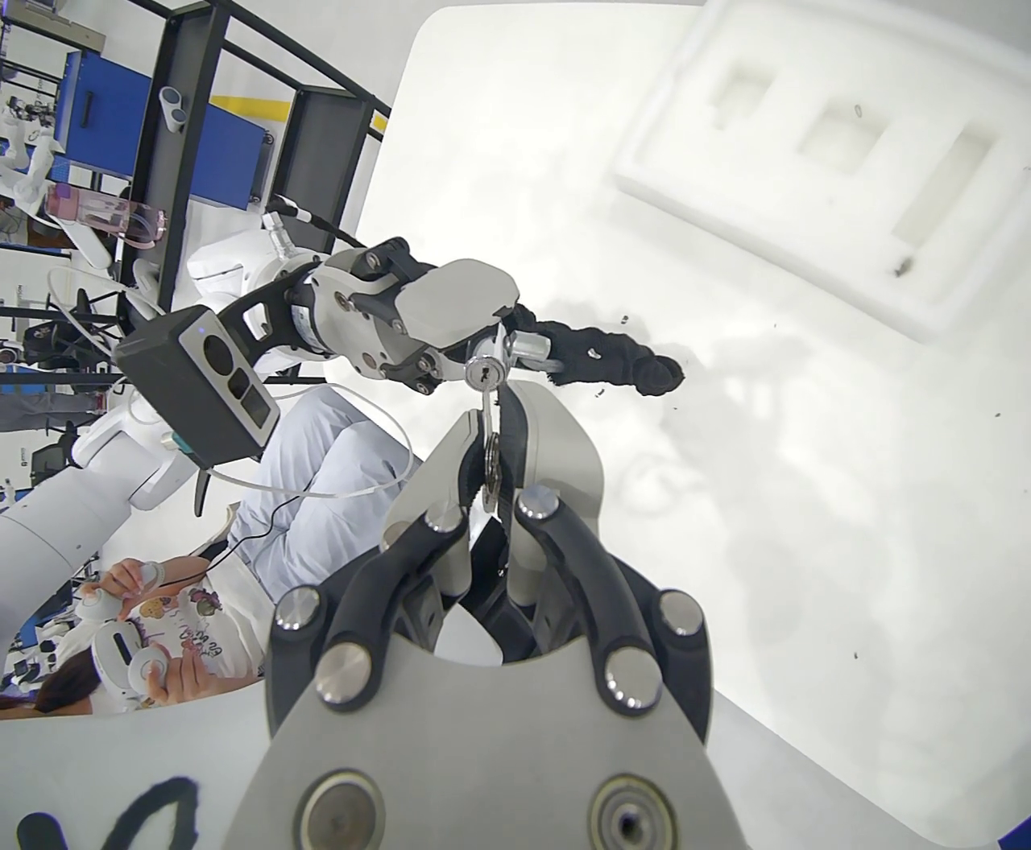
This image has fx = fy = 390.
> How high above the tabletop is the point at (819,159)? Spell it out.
three centimetres
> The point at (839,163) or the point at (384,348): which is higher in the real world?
the point at (384,348)
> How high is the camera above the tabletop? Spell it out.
forty-two centimetres
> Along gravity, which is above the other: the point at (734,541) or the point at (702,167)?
the point at (702,167)
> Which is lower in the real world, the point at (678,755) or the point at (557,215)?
the point at (557,215)
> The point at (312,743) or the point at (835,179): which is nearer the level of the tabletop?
the point at (835,179)
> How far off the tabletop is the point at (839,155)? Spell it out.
three centimetres
